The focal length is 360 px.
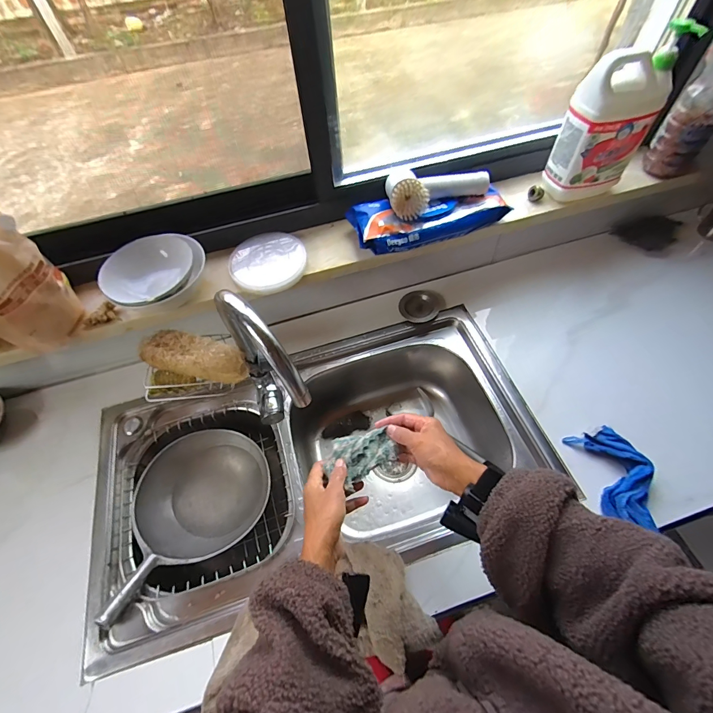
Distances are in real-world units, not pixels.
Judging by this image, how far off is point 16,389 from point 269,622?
75.4 cm

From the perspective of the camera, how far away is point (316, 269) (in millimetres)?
695

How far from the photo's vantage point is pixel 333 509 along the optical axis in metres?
0.435

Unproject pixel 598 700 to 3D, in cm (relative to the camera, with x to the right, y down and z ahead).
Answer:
(13.9, 19.8, 20.8)

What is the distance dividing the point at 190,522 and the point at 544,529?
24.08 inches

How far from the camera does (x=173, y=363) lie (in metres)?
0.561

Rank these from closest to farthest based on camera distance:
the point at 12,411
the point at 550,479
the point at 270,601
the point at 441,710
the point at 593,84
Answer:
the point at 441,710 → the point at 270,601 → the point at 550,479 → the point at 593,84 → the point at 12,411

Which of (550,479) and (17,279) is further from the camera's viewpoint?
(17,279)

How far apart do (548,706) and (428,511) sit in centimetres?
52.5

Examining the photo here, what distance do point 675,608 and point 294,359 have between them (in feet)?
2.110

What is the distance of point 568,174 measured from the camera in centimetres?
69.7

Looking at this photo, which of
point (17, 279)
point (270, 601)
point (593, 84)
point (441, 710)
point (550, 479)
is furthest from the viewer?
point (593, 84)

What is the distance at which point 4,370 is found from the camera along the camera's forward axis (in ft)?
2.405

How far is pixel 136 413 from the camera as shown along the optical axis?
0.721 m

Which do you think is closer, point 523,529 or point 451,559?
point 523,529

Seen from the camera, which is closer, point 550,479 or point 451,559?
point 550,479

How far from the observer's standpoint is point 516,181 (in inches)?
31.46

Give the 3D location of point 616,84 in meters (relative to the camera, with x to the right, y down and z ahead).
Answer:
(0.426, -0.446, 0.593)

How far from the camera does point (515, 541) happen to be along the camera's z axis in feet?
1.201

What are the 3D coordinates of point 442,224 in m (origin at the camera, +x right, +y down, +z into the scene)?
(0.164, -0.250, 0.687)

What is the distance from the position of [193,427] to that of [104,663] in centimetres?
36.3

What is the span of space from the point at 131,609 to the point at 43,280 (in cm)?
52.8

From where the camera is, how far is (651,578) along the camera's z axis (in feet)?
0.954
